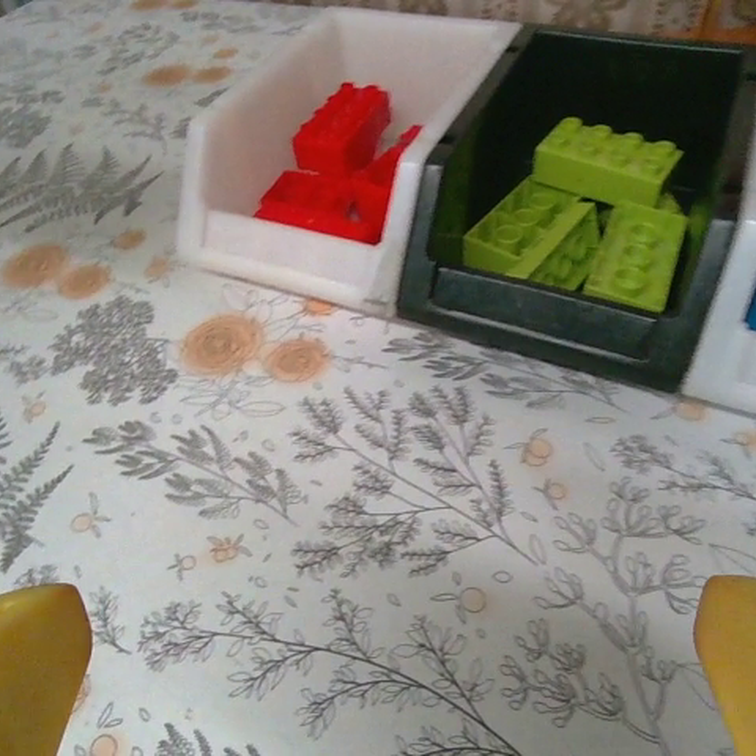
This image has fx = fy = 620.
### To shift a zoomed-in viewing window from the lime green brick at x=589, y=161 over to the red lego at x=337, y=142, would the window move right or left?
left

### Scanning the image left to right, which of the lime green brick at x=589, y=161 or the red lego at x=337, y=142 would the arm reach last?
the lime green brick

